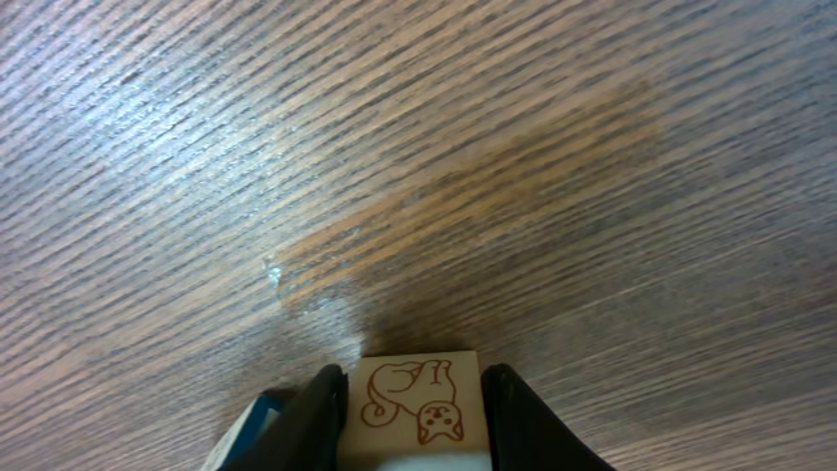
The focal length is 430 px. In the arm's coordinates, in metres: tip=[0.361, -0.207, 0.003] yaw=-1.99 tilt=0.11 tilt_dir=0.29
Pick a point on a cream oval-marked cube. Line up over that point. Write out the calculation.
Cream oval-marked cube: pixel (416, 429)
Where the gripper would land: (415, 387)
Offset right in the picture ≈ 0.001 m
Offset up in the picture ≈ 0.002 m
Picture right, in the arm's axes = (cos(yaw), sin(yaw)) = (cos(-1.99), sin(-1.99)) = (-0.407, -0.913)
Picture up, in the arm's axes = (-sin(yaw), cos(yaw)) = (0.913, -0.407)
Move = offset right × picture right + offset up × picture up = 0.001 × (-0.407, -0.913) + 0.002 × (0.913, -0.407) = (0.001, -0.002) m
New position = tip + move = (0.361, -0.207) + (0.001, -0.002) = (0.362, -0.209) m
Distance to move = √(0.001² + (-0.002)²) = 0.002 m
Lined up before moving (within 0.02 m)? 0.002 < 0.02, so yes
